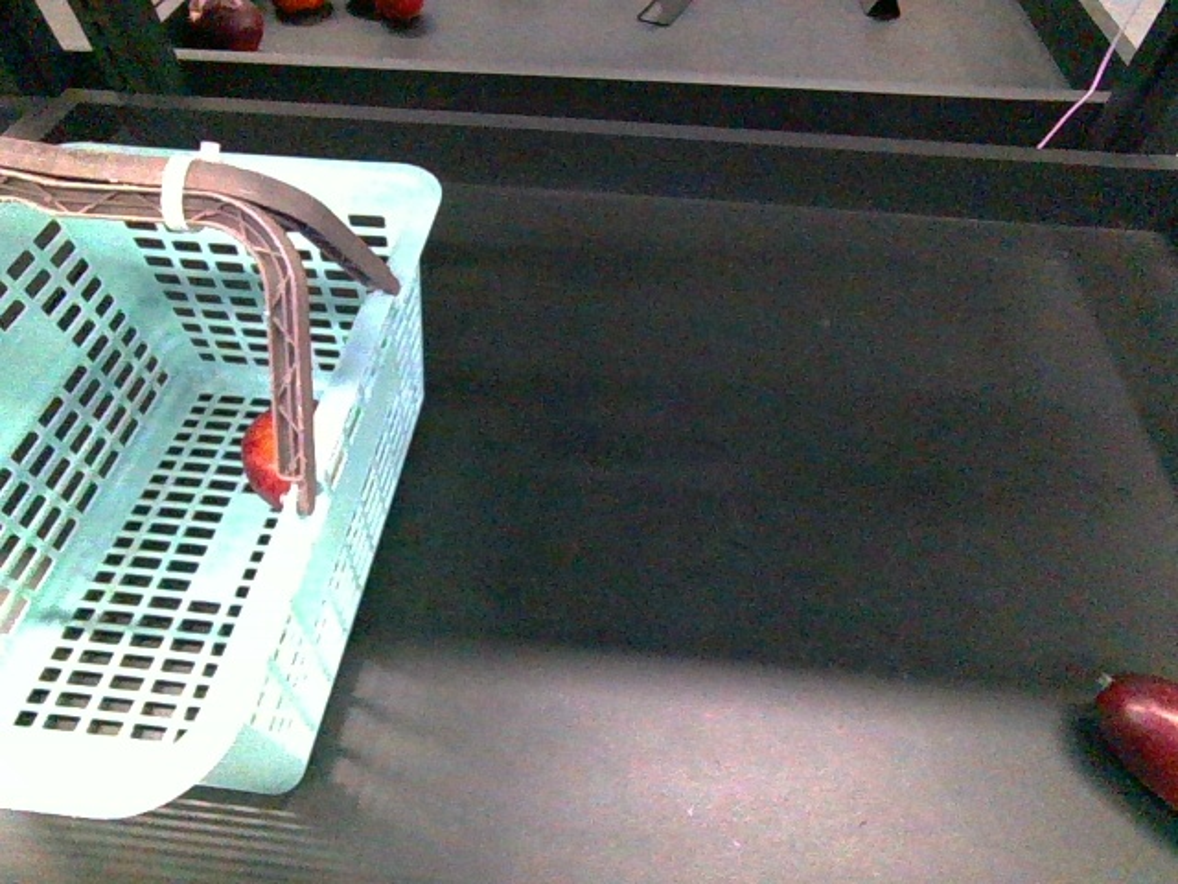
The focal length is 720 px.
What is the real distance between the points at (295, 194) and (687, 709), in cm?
36.9
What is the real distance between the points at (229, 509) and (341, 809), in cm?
25.3
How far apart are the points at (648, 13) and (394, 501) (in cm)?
93.7
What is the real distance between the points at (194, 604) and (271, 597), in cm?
26.2
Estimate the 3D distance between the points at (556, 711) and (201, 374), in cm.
41.6
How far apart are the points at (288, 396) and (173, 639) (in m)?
0.290
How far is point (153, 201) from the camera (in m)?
0.277
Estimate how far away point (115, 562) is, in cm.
52.1
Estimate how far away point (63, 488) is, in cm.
51.2
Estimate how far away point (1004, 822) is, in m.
0.429
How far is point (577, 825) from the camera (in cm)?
42.7
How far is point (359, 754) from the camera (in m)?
0.430
